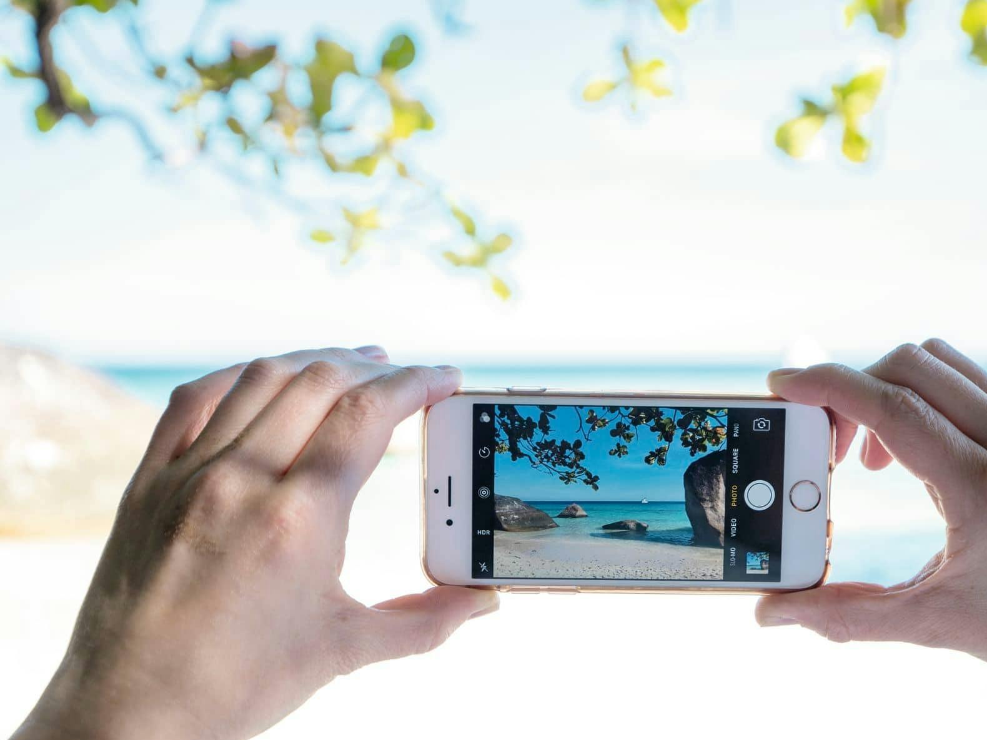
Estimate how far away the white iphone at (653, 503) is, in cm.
37.8
